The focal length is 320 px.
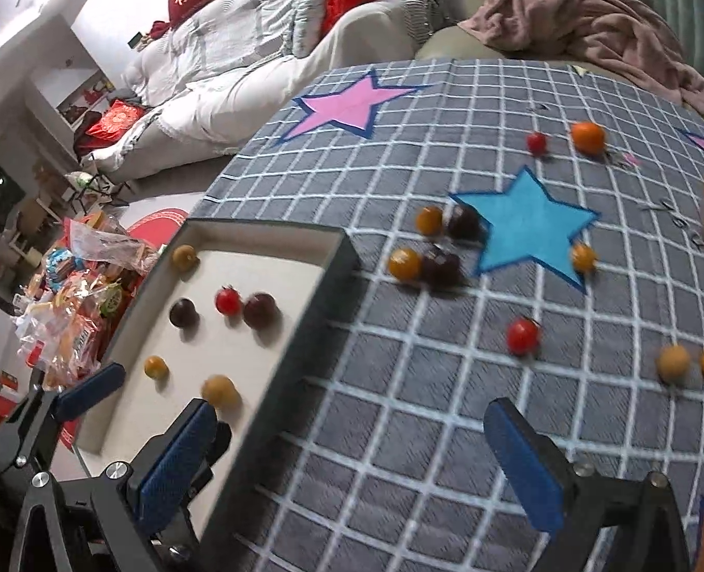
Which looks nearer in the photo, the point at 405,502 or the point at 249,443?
the point at 405,502

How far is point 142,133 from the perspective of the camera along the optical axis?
4.865ft

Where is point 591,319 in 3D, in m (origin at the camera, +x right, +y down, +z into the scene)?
(0.159, 0.018, 0.168)

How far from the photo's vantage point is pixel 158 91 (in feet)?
5.787

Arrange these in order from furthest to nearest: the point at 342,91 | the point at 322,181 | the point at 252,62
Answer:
1. the point at 252,62
2. the point at 342,91
3. the point at 322,181

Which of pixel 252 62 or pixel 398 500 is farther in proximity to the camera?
pixel 252 62

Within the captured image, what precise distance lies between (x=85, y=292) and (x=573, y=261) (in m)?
0.860

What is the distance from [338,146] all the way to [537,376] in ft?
1.052

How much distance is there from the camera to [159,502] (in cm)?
5.8

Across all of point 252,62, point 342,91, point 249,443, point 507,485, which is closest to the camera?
point 507,485

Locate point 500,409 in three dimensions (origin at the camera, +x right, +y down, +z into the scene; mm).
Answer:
(50, 41, 93)

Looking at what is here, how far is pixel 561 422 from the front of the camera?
143 millimetres

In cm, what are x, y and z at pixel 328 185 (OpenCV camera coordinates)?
(-2.4, -10.4, 31.9)

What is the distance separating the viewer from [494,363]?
6.97 inches

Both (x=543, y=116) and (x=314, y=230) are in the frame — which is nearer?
(x=314, y=230)

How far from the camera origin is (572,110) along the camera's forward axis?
28.3cm

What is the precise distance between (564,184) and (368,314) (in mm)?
213

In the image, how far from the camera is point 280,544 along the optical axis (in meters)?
0.150

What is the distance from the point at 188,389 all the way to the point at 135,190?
2763 millimetres

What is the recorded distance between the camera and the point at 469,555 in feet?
0.390

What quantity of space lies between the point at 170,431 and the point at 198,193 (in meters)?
1.843

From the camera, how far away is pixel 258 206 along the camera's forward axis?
1.114 ft

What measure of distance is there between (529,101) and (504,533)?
443 mm
